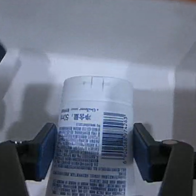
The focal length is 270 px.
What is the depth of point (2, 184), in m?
0.065
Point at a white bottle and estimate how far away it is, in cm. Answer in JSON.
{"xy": [94, 129], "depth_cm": 12.1}
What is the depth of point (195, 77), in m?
0.256
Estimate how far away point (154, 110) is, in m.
0.260
